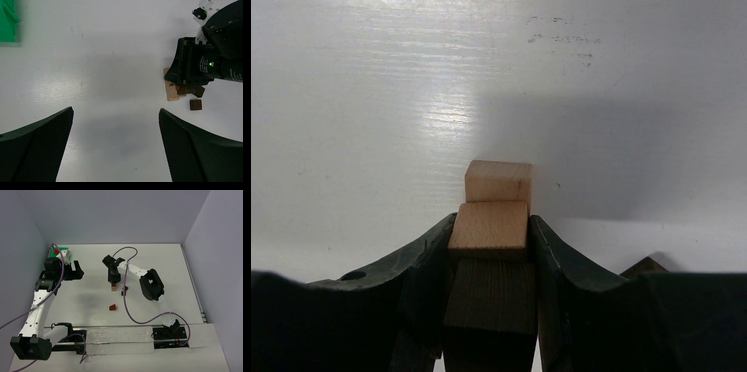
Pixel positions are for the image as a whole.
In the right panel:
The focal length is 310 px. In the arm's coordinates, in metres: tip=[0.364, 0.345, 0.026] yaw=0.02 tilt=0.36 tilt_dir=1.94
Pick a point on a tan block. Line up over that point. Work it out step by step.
Tan block: at (489, 227)
Going straight down, the gripper lands at: (494, 221)
Error right in the image ≈ 0.002 m
Error up in the image ≈ 0.012 m
Image right, in the arm's axes = (cos(yaw), sin(yaw)) = (cos(0.02), sin(0.02)) = (1.000, 0.020)
Image up, in the arm's axes = (-sin(yaw), cos(yaw)) = (-0.020, 1.000)
Move = error right × image right + error up × image up = 0.002 × (1.000, 0.020) + 0.012 × (-0.020, 1.000) = (0.002, 0.012) m
Target = tip + move = (0.364, 0.345) + (0.002, 0.012) = (0.366, 0.357) m
Length of the move = √(0.002² + 0.012²) = 0.012 m
Already lined up (within 0.02 m)? 0.012 < 0.02, so yes
